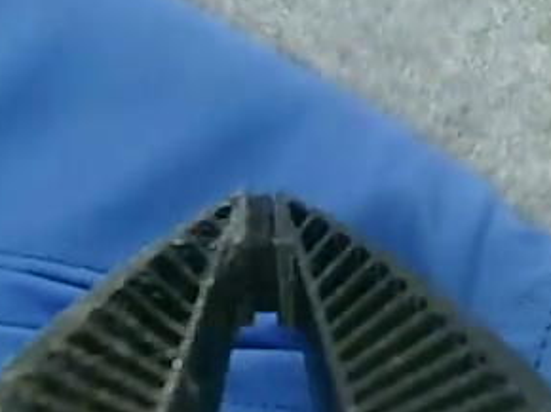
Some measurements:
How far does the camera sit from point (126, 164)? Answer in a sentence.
The camera sees point (126, 164) at a depth of 16.0 centimetres.
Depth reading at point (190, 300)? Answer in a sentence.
The depth at point (190, 300) is 11.3 centimetres.
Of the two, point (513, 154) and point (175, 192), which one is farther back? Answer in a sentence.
Of point (513, 154) and point (175, 192), the more distant from the viewpoint is point (513, 154).
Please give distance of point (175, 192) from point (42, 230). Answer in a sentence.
The distance from point (175, 192) to point (42, 230) is 2.4 centimetres.
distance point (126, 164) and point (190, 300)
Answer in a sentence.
The estimated distance from point (190, 300) to point (126, 164) is 5.3 centimetres.
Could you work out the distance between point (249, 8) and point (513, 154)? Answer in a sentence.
The straight-line distance between point (249, 8) and point (513, 154) is 6.7 centimetres.
